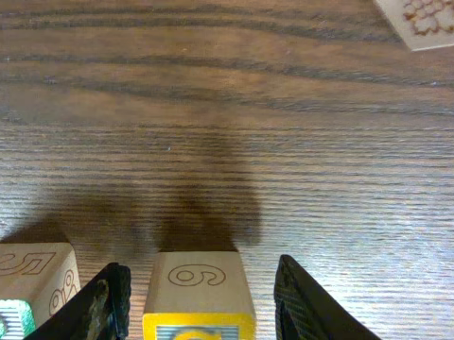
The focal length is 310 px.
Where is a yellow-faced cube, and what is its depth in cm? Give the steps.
Position in the image: (198, 306)
Edge pixels: (148, 296), (250, 296)
Apparent span = 250 - 148 = 102 px
Real span ≈ 2.8 cm
Distance = focal length · real span / apparent span = 310 · 2.8 / 102 = 8.5 cm
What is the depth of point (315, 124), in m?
0.096
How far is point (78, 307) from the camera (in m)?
0.066
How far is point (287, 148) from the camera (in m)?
0.099
